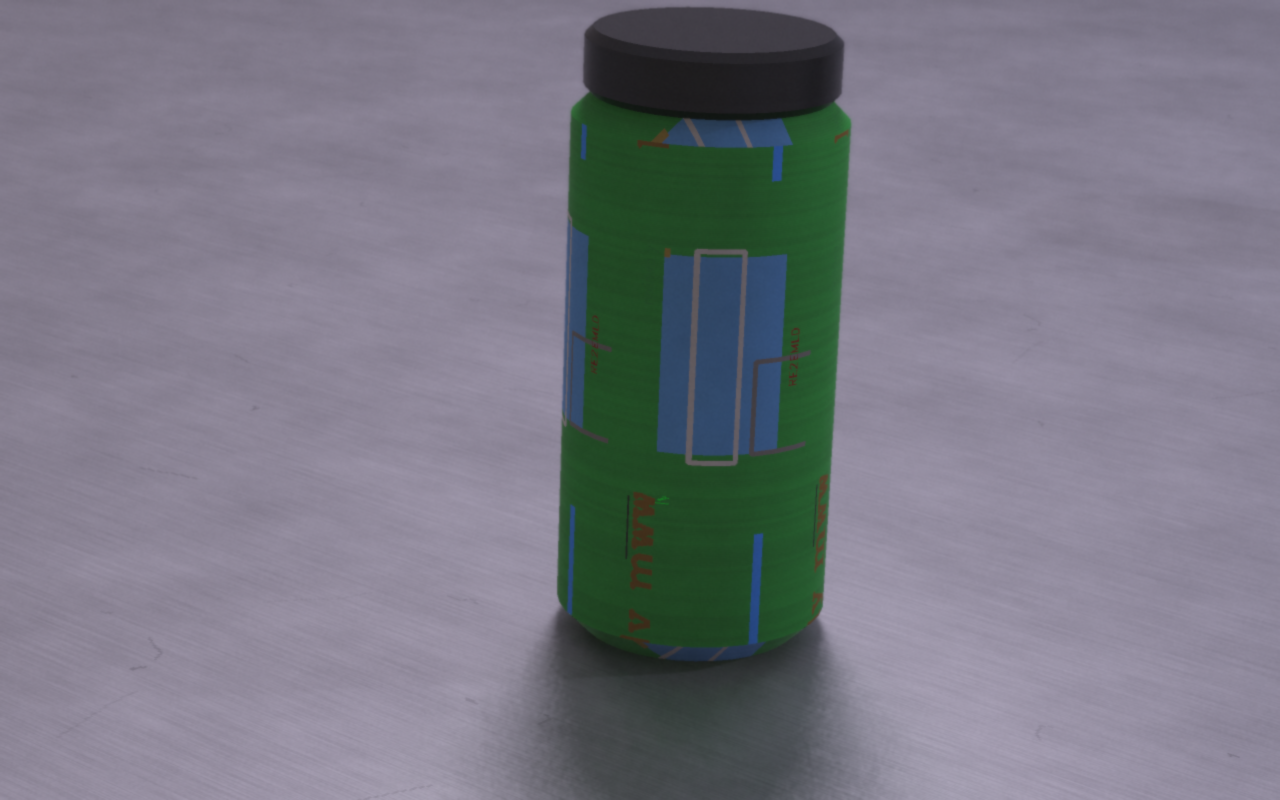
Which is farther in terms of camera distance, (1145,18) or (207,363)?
(1145,18)

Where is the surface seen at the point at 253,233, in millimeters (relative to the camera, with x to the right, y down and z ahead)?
(-137, -59, 1028)

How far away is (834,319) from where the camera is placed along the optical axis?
0.665m

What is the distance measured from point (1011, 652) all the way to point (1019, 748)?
0.054 m

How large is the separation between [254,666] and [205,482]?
126 mm

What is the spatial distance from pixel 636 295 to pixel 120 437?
0.733ft

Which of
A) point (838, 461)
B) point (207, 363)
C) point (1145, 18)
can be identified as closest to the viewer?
point (838, 461)

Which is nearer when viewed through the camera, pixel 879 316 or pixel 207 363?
pixel 207 363

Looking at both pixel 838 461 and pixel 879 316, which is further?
pixel 879 316

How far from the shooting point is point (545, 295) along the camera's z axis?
0.965 m

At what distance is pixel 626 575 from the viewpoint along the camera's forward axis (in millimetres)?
667

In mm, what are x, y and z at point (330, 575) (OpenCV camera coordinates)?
(-77, 44, 719)

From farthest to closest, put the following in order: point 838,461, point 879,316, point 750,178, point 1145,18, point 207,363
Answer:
point 1145,18, point 879,316, point 207,363, point 838,461, point 750,178

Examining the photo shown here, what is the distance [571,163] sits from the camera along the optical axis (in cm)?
65.9

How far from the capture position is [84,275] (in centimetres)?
96.9

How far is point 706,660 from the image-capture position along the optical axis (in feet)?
2.215

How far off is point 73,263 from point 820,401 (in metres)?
0.396

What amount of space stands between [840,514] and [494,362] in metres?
0.160

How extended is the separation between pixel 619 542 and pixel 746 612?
0.034m

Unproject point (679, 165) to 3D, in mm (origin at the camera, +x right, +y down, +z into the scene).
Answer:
(9, -51, 633)

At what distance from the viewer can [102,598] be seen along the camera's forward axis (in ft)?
2.293

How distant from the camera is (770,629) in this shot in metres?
0.672

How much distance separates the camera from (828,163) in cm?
64.6
